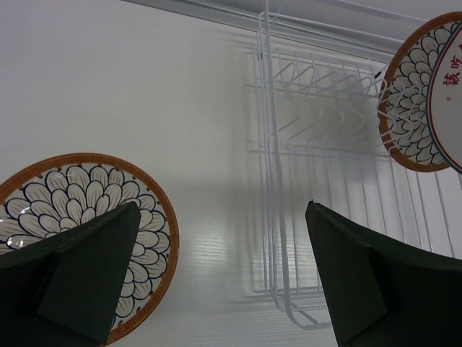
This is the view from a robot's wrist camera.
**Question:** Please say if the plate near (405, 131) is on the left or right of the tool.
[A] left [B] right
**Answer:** B

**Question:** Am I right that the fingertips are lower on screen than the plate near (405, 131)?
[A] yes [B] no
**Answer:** A

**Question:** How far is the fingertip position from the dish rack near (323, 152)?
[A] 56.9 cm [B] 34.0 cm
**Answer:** B

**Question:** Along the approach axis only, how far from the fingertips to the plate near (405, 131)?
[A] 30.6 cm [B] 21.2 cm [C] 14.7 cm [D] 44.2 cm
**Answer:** B

